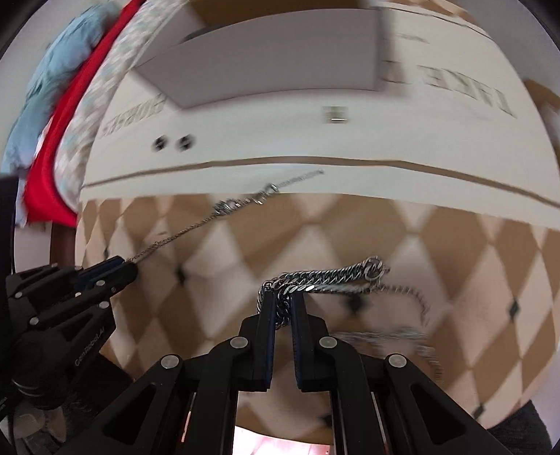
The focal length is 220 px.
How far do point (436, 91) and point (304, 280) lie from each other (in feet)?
0.569

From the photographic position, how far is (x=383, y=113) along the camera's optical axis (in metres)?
0.128

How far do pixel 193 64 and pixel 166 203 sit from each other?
0.111 metres

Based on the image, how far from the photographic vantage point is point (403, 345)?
105 mm

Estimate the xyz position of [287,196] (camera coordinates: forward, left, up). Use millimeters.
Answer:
(138, -5, 19)

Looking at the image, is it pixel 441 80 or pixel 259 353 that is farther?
pixel 441 80

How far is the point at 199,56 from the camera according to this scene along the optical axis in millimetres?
114

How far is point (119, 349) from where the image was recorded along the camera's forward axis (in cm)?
16.8

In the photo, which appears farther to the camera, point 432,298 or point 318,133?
point 318,133

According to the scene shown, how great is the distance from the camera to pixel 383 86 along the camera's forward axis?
130 millimetres

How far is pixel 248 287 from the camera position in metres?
0.137

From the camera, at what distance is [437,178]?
0.370 ft

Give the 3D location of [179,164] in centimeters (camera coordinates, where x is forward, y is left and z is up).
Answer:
(16.9, 8.4, 5.3)

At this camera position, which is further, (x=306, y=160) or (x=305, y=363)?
(x=306, y=160)

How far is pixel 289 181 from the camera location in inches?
5.48

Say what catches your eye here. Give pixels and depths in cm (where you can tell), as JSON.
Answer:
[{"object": "thick silver curb chain", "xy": [332, 278]}, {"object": "beaded chain", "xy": [405, 336]}, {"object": "open white cardboard box", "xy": [270, 59], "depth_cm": 11.8}]

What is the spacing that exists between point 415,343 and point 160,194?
218 millimetres

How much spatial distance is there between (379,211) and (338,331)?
74 mm
